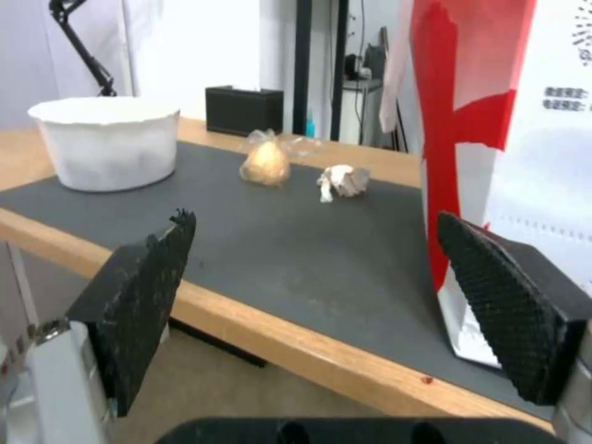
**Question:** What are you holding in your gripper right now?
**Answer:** You aren't holding anything, as the space between your fingers is empty.

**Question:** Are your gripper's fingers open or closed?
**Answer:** Open

**Question:** Out of the mat at pixel 277,246 and the tissue at pixel 343,179, which is closer in? Use a full sentence.
**Answer:** Looking at the mat at pixel 277,246 and the tissue at pixel 343,179, what sits nearer the lens is the mat.

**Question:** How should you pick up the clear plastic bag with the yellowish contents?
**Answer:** Grip it gently, without crushing the contents

**Question:** How far does the tissue at pixel 343,179 extend at its longest? Use a full sentence.
**Answer:** From one end to the other, the tissue at pixel 343,179 is roughly 8.5 cm.

